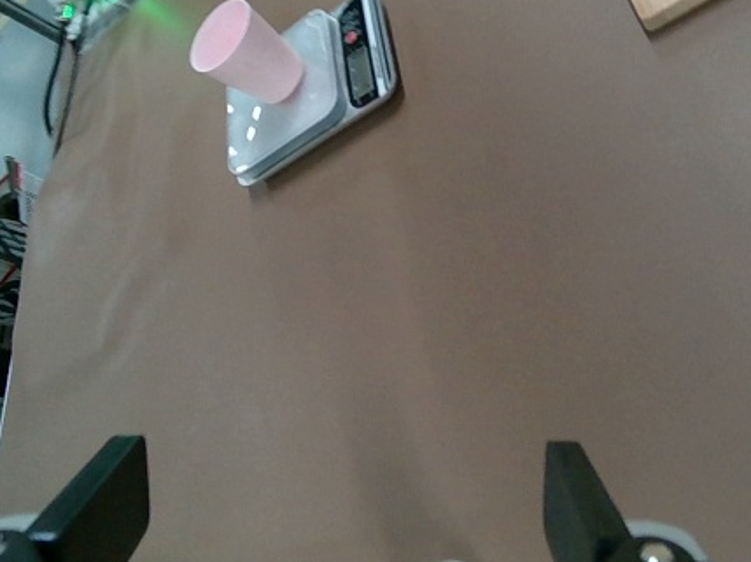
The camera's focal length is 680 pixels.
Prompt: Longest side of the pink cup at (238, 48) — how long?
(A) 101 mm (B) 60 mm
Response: (A)

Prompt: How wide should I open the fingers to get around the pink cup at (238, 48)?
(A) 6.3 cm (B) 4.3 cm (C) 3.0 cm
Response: (A)

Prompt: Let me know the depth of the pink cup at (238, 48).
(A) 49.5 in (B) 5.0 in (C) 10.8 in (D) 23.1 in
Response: (D)

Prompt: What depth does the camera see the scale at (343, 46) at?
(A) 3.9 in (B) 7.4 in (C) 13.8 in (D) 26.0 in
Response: (D)

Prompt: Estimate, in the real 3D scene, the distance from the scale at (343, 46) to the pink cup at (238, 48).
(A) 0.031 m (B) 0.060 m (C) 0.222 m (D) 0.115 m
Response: (D)

